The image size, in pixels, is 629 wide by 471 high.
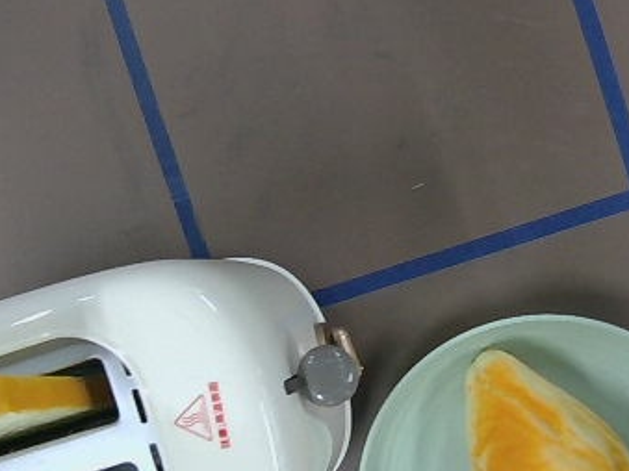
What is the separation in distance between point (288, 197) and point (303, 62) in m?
0.07

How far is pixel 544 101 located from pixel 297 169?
13.9cm

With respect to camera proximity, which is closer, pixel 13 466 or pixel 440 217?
pixel 13 466

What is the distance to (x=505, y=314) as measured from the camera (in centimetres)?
46.9

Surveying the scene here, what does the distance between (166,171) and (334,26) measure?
123 millimetres

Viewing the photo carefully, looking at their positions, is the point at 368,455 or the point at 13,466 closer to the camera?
the point at 13,466

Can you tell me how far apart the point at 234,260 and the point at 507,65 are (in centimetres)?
18.0

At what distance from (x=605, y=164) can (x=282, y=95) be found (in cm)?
18.0

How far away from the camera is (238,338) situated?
32.3 cm

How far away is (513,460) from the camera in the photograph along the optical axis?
0.42m

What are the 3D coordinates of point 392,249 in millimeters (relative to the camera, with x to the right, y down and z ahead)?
(43, 8, 475)

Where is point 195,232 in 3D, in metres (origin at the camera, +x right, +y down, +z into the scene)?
(-0.067, -0.001, 0.488)

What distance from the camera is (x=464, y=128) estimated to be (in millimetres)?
469

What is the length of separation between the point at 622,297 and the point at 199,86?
26.0 cm

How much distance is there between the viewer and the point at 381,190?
0.47m

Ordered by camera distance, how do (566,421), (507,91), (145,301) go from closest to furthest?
(145,301)
(566,421)
(507,91)

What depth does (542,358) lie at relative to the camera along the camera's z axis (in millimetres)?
459

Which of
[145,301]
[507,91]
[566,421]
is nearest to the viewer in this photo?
[145,301]

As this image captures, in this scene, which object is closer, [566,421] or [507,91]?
[566,421]

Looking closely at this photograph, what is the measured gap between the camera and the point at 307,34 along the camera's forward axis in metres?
0.48

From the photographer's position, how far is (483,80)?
466 millimetres

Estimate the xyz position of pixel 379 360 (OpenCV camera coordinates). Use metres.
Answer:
(0.036, 0.070, 0.478)

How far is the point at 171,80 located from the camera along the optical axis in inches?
19.18
